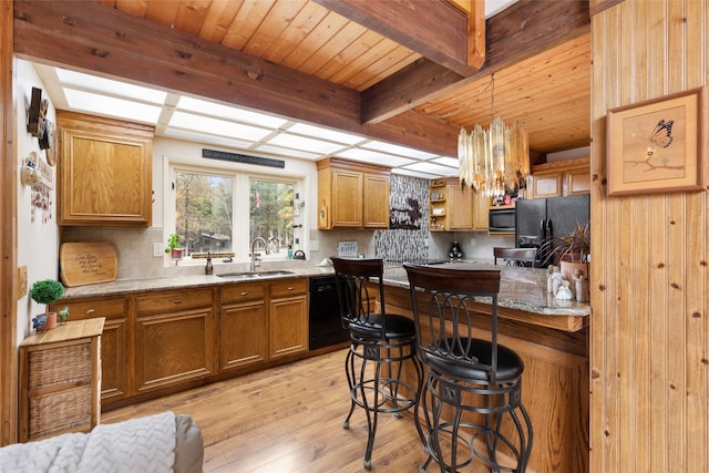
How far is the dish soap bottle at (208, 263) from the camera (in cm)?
332.4
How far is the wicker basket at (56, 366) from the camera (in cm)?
174.6
